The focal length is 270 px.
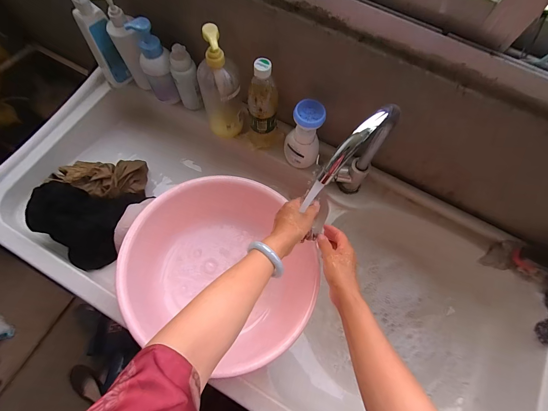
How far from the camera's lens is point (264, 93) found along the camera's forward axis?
0.522m

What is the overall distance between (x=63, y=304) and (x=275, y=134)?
137.8 cm

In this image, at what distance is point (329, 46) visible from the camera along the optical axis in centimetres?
44.7

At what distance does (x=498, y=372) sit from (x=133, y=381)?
31.12 inches

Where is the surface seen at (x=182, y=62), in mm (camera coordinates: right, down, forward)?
(-209, -327, 611)

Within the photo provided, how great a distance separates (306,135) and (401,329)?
556 mm

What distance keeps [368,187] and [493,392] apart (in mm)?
546

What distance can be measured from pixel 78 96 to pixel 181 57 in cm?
35.6

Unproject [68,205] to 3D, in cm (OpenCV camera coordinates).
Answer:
(-44.9, 0.1, 58.4)

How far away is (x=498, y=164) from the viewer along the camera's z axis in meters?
0.496

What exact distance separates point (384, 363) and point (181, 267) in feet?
1.450

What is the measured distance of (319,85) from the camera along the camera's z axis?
521 millimetres

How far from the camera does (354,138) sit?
0.350 m

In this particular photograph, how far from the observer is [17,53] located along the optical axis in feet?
3.880

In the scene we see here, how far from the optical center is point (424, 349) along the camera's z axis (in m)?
0.691

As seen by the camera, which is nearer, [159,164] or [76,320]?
[159,164]

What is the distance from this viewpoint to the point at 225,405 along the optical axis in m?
0.669

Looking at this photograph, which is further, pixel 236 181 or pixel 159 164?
pixel 159 164

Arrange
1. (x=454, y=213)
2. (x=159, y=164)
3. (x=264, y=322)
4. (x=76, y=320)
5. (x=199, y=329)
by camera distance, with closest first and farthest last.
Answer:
(x=199, y=329)
(x=264, y=322)
(x=454, y=213)
(x=159, y=164)
(x=76, y=320)

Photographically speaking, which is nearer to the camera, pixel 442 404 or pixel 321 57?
pixel 321 57

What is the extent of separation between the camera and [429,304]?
0.711 meters

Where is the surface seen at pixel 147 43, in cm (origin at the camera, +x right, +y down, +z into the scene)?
(-28.3, -36.2, 59.9)

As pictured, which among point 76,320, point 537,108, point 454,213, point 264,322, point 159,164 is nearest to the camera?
point 537,108
